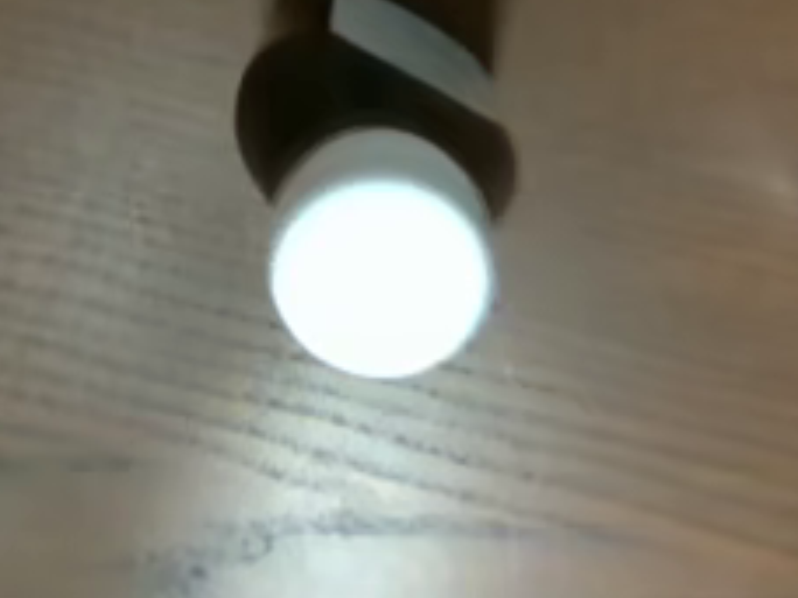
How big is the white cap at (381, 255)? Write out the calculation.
True size ≈ 3.3 cm
Edge pixels: (381, 131), (381, 375)
Size in the image = 375 - 131 = 244 px
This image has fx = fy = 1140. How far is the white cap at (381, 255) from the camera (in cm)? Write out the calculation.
Depth = focal length × true size / size in the image = 1140 × 3.3 / 244 = 15.4 cm
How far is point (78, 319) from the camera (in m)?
0.273
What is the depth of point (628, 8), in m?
0.251
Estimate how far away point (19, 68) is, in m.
0.255
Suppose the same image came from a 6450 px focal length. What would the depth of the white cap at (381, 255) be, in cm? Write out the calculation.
Depth = focal length × true size / size in the image = 6450 × 3.3 / 244 = 87.2 cm
